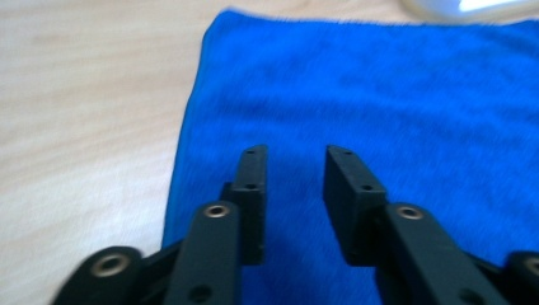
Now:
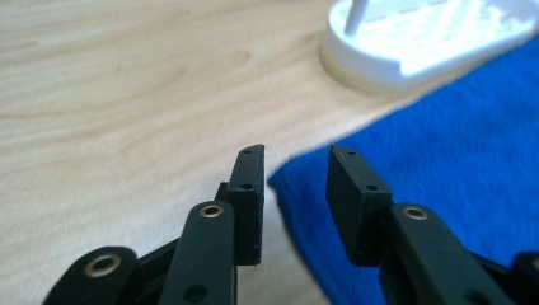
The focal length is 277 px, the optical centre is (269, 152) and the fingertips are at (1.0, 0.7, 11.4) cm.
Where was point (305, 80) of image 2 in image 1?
[389, 13]
